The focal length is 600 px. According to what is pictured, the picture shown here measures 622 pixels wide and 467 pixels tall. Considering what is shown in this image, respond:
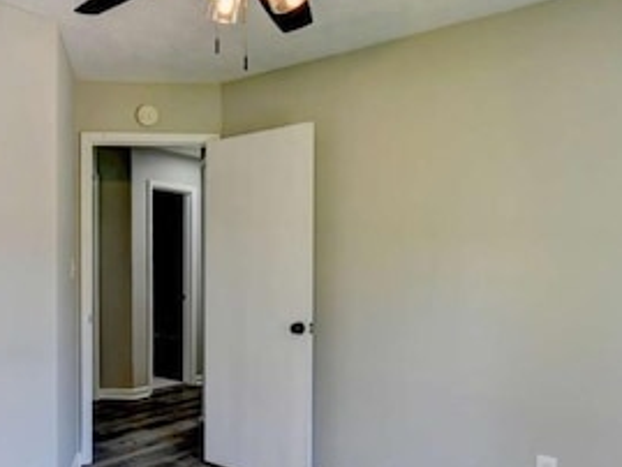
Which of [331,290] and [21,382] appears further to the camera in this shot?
[331,290]

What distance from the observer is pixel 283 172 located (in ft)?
11.2

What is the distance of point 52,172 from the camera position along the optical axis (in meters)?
2.55

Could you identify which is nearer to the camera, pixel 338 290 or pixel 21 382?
pixel 21 382

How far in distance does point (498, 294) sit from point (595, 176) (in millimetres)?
614

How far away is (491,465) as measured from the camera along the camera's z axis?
2.98 m

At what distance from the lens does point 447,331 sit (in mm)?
3134

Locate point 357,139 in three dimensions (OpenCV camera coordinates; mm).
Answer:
(189, -483, 3406)

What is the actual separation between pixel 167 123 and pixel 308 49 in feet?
3.13

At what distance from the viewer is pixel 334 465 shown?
332 cm

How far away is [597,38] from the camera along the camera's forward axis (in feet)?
9.60

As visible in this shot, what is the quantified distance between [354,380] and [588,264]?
1187 millimetres

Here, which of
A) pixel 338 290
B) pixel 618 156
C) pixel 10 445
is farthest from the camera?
pixel 338 290

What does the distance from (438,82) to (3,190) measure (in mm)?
2132

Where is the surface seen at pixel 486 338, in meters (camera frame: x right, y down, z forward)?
(0.76, 0.51, 3.05)

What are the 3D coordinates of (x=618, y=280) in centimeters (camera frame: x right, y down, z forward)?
(117, 21, 283)

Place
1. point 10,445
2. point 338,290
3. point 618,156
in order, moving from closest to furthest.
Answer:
point 10,445 < point 618,156 < point 338,290

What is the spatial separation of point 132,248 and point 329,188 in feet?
8.19

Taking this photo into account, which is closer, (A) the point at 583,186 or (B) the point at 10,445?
(B) the point at 10,445

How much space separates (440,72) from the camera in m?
3.22

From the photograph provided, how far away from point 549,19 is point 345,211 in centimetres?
120

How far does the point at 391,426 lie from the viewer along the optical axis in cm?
321

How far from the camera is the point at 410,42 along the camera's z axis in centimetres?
330
